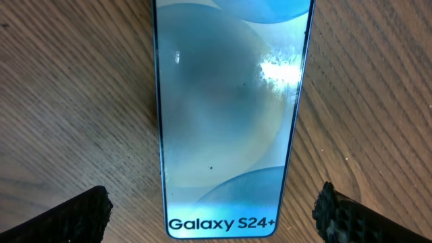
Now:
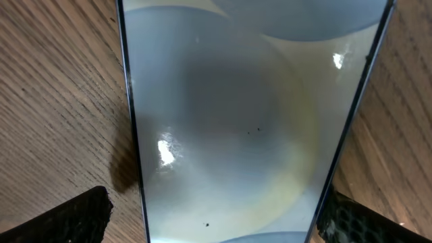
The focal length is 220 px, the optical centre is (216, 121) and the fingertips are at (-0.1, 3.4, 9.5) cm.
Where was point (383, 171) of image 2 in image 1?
[327, 116]
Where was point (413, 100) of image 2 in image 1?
[336, 63]
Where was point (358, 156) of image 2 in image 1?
[309, 106]
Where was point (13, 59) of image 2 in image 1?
[64, 45]
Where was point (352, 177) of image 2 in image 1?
[307, 123]
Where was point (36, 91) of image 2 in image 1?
[79, 69]
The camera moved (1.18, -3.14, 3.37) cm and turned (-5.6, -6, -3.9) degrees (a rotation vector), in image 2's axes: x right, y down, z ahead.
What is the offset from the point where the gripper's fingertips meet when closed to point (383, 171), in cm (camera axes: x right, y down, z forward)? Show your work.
Match in image 1: (327, 116)
Lens distortion: small
With the camera's turn undone = (327, 116) rotated by (5.6, 6, 3.9) degrees = (359, 102)
Parallax in y = 102 − 171 = -69 px
Pixels from centre = 102 − 121 = -19 px
Depth = (focal length × move down − pixels from centre × move ahead) / parallax = (220 × (-3.14) − (-19) × 3.37) / (-69) = (-690.8 − (-64.03)) / (-69) = -626.77 / (-69) = 9.1 cm
Right of the camera = (x − centre x) × depth / focal length = (383 − 216) × 9.1 / 220 = 6.9 cm
Down from the camera = (y − centre y) × depth / focal length = (171 − 121) × 9.1 / 220 = 2.1 cm
From the fingertips = (right, down, depth) − fingertips = (6.9, 2.1, 9.1) − (-0.1, 3.4, 9.5) = (7.0, -1.3, -0.4) cm
Between the fingers? no
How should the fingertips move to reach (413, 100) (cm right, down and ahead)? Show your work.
Match in image 1: (336, 63)
Lens distortion: small
With the camera's turn undone = (336, 63) rotated by (5.6, 6, 3.9) degrees = (377, 44)
Parallax in y = 44 − 100 = -56 px
Pixels from centre = 44 − 121 = -77 px
Depth = (focal length × move down − pixels from centre × move ahead) / parallax = (220 × (-3.14) − (-77) × 3.37) / (-56) = (-690.8 − (-259.49)) / (-56) = -431.31 / (-56) = 7.7 cm
Right of the camera = (x − centre x) × depth / focal length = (413 − 216) × 7.7 / 220 = 6.9 cm
Down from the camera = (y − centre y) × depth / focal length = (100 − 121) × 7.7 / 220 = -0.7 cm
From the fingertips = (right, down, depth) − fingertips = (6.9, -0.7, 7.7) − (-0.1, 3.4, 9.5) = (7.0, -4.1, -1.8) cm
Between the fingers? no
